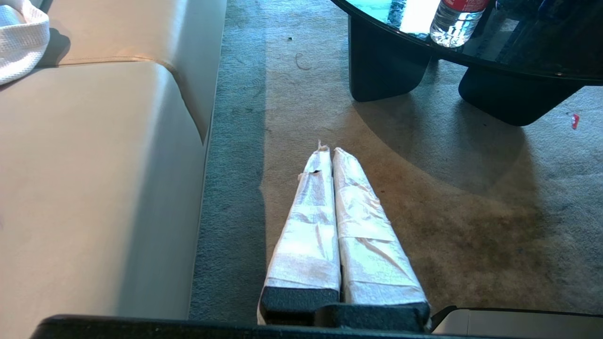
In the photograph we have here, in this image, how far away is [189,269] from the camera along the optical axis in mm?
537

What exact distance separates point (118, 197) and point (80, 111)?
0.545 ft

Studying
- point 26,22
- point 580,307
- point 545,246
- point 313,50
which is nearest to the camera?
point 26,22

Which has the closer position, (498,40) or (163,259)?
(163,259)

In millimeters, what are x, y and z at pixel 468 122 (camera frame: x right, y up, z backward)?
(549, 175, -991)

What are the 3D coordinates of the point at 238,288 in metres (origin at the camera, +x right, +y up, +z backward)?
(-0.150, -0.270, -0.736)

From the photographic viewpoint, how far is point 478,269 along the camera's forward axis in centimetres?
75.4

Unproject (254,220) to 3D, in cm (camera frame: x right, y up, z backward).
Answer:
(-12.4, -11.9, -82.4)

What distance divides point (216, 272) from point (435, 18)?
0.70m

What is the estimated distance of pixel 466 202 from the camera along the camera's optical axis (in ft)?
2.77

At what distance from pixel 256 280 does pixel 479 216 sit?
0.61 m

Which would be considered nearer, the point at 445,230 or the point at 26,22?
the point at 26,22

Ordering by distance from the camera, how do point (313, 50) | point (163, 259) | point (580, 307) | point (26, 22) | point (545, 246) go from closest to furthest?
1. point (163, 259)
2. point (26, 22)
3. point (580, 307)
4. point (545, 246)
5. point (313, 50)

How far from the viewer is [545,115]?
100.4 centimetres

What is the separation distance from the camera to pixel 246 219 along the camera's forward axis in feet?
2.71

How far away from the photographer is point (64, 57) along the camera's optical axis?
51.1cm

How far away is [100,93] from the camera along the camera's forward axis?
45.8 cm

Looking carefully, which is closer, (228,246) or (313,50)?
(228,246)

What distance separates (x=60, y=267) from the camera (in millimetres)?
312

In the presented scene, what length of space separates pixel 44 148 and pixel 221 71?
0.82m

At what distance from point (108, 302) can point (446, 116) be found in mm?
1024

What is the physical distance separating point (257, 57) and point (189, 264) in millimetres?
878

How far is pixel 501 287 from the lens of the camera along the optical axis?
73.2 centimetres
